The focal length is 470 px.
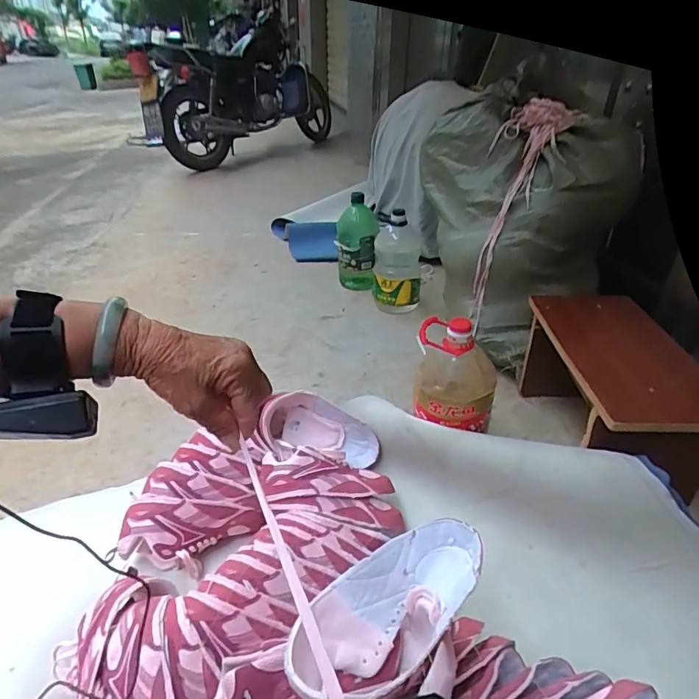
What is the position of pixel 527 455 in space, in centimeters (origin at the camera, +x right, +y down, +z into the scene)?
(31.3, 18.6, 83.3)

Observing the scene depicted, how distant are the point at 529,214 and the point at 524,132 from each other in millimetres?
275

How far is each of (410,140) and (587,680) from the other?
1914mm

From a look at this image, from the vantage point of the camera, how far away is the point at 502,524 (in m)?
0.867

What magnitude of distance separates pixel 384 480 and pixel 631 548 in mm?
428

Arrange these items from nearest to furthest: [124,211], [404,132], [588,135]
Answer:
[588,135] < [404,132] < [124,211]

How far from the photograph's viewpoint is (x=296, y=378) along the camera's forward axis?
4.331 ft

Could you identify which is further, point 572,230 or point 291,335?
point 291,335

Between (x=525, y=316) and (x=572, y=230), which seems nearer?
(x=572, y=230)

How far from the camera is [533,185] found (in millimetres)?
1170

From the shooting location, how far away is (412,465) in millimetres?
926

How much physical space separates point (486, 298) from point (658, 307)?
38.7 centimetres

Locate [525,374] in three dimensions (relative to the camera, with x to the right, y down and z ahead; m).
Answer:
(0.447, 0.064, 1.204)

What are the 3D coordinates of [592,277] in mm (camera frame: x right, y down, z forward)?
(636, -190, 1243)

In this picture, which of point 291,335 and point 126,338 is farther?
point 291,335

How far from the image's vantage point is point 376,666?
53.5 centimetres

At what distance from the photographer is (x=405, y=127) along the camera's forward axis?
2044 millimetres

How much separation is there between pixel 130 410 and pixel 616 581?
3.782ft

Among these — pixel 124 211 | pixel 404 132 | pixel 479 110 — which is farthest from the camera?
pixel 124 211

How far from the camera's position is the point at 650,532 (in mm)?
772

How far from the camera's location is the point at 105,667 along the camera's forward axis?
0.621 meters

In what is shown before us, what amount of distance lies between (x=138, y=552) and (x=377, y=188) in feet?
6.366

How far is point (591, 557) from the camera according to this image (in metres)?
0.813
